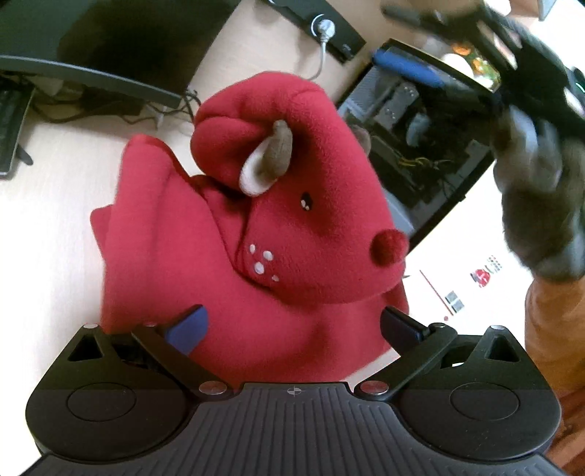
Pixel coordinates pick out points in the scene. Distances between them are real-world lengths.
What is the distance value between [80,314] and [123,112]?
0.351m

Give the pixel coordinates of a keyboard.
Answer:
(9, 132)

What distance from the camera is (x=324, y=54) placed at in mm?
459

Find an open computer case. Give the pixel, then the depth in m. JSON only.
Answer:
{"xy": [413, 139], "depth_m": 0.454}

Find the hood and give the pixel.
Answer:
[314,205]

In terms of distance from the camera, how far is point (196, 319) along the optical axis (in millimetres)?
113

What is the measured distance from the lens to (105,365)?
58 mm

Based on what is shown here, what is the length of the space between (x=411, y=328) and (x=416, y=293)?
50.3 centimetres

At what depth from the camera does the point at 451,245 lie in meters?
0.541

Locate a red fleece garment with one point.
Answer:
(227, 256)

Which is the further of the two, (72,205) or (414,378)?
(72,205)

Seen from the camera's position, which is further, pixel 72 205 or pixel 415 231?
pixel 415 231

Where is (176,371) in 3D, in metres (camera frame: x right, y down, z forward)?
(-0.033, 0.038, 0.066)

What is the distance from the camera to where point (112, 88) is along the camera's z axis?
20.5 cm

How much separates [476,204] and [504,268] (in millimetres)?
157

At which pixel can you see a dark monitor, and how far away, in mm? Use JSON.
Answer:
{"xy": [110, 40], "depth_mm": 166}

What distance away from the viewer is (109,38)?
0.164m

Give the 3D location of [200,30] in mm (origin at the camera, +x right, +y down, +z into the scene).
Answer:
(-99, -217, 218)

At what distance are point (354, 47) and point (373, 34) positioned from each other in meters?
0.069

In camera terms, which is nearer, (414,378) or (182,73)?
(414,378)

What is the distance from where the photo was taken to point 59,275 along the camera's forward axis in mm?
128

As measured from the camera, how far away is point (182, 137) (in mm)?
410
